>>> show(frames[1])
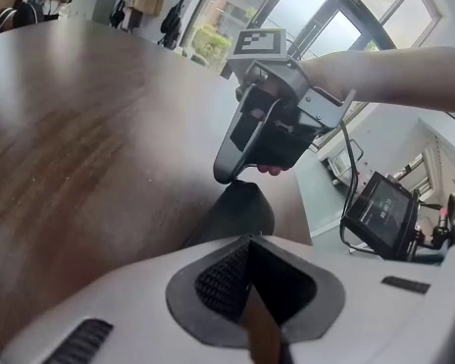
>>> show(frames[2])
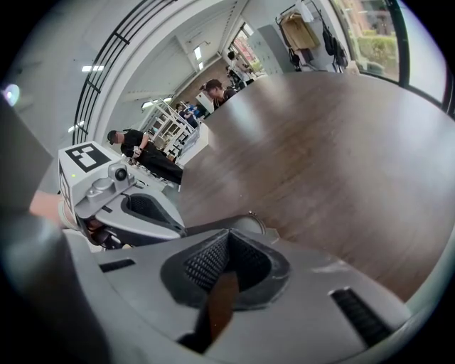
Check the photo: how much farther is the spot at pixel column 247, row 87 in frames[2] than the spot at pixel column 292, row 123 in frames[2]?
540 millimeters.
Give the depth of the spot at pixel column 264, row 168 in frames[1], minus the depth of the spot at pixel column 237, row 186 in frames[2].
-42 millimeters.
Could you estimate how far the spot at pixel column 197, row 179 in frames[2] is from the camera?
362 millimeters.
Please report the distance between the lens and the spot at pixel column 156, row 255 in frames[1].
131 millimeters.
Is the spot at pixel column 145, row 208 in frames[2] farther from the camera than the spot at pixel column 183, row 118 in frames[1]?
No.
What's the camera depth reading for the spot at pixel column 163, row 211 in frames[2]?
117 millimeters.
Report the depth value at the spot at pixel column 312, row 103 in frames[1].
122 millimeters.
